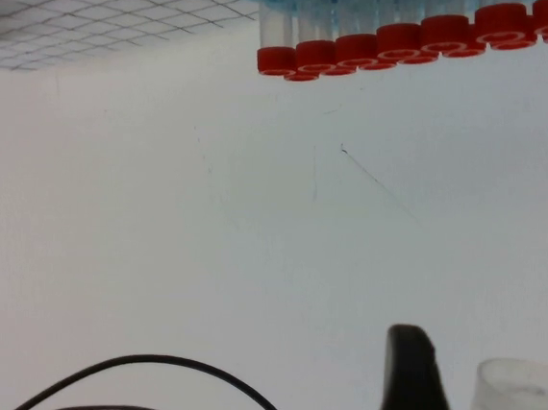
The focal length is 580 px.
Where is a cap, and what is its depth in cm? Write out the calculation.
Position in the image: (274, 60)
Edge pixels: (276, 47), (276, 75)
Apparent span = 75 - 47 = 28 px
Real span ~ 2.0 cm
Distance = focal length * real span / apparent span = 580 * 2.0 / 28 = 41.4 cm
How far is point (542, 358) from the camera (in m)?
0.543
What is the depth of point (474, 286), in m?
0.575
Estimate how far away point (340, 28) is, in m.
0.400
